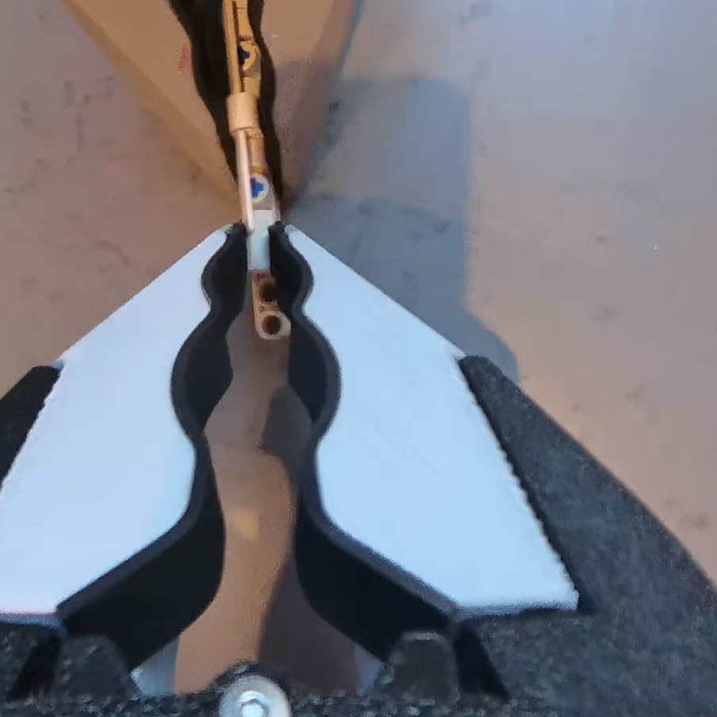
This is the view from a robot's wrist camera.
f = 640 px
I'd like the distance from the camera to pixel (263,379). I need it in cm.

16.3 centimetres.

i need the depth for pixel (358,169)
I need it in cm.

15.9 centimetres.

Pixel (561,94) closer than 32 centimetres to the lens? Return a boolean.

True

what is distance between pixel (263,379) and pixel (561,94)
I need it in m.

0.099 metres.

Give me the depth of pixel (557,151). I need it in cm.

15.6 centimetres.

